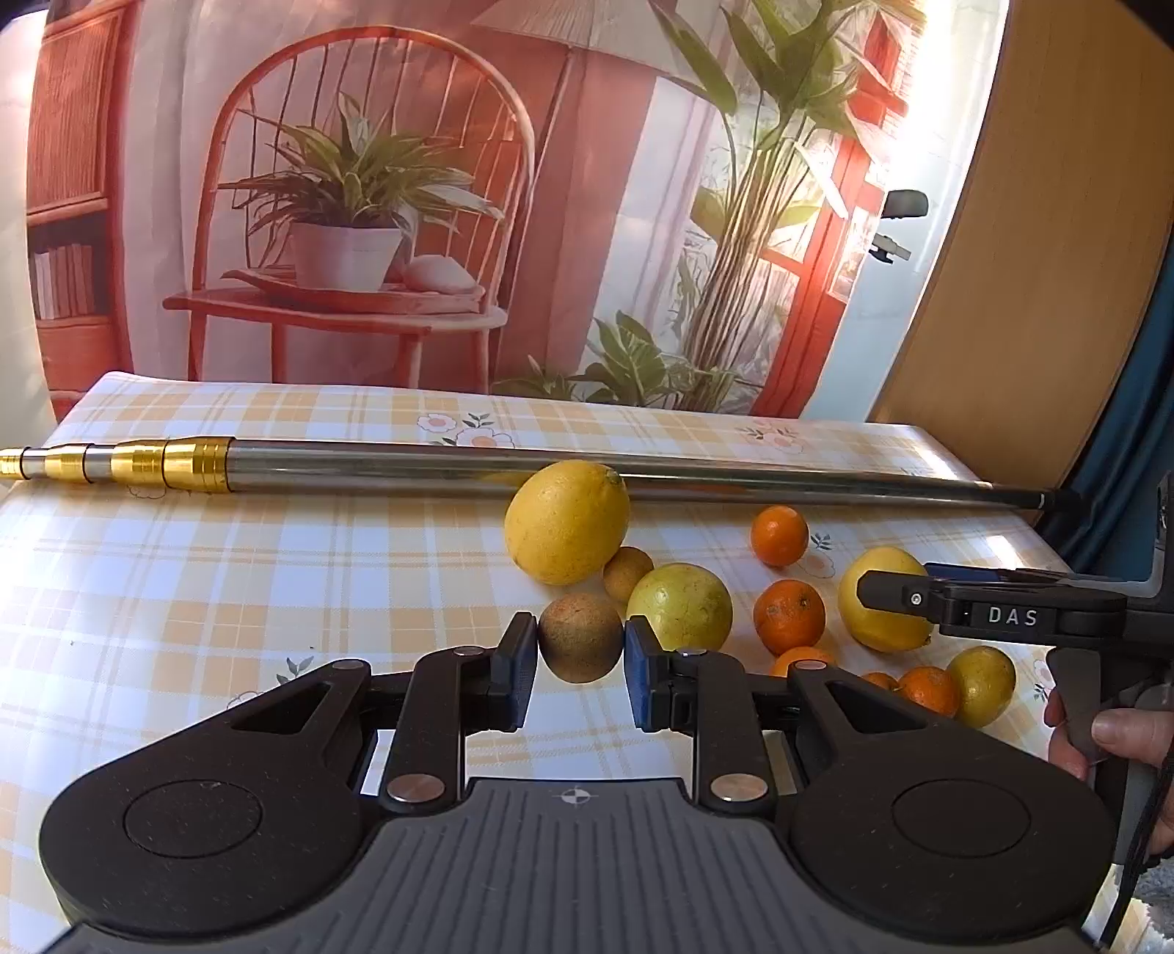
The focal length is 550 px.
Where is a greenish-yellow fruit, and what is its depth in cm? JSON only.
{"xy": [687, 604], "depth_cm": 22.2}
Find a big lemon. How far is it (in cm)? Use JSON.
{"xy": [569, 514], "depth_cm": 23.6}
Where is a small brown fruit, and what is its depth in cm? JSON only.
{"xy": [580, 630], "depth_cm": 13.7}
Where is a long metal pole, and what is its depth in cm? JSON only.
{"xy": [213, 465], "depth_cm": 24.4}
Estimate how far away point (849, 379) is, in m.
1.06
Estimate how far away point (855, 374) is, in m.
1.09
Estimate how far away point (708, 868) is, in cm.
4.6
